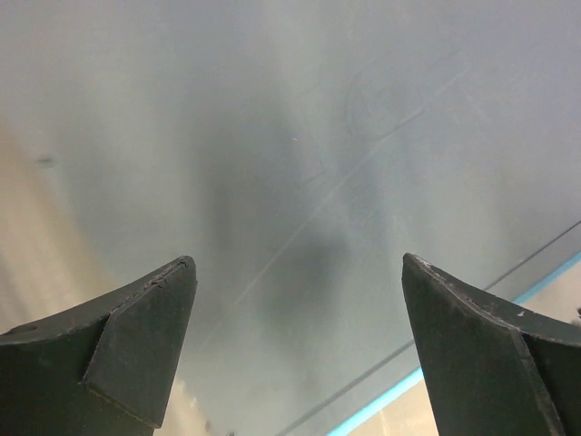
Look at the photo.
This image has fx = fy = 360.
Point [225, 27] sits 165 mm from the camera.
The distance between the camera and point [271, 132] comes out to 171 mm.
The straight-line distance between point [271, 132] and point [41, 92] is 101 mm.
Depth-wise, of point [438, 105] and point [41, 92], the nearer is point [41, 92].
For point [481, 385] versus point [243, 311], closer to the camera is point [481, 385].
